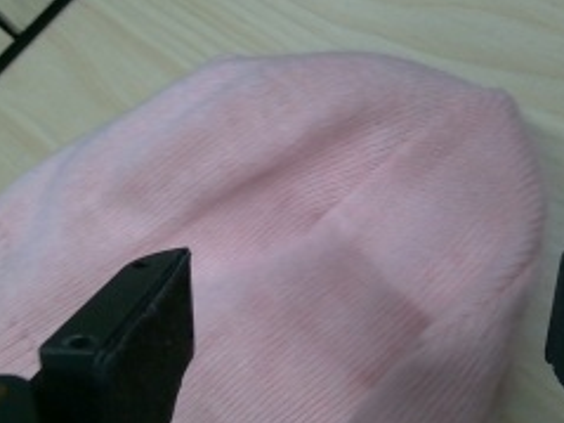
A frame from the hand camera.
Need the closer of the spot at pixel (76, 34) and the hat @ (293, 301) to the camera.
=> The hat @ (293, 301).
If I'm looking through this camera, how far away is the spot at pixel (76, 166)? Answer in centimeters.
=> It's 17.9 centimeters away.
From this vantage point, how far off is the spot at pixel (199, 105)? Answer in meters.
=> Approximately 0.158 meters.
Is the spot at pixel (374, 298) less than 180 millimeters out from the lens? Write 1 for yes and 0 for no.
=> 1
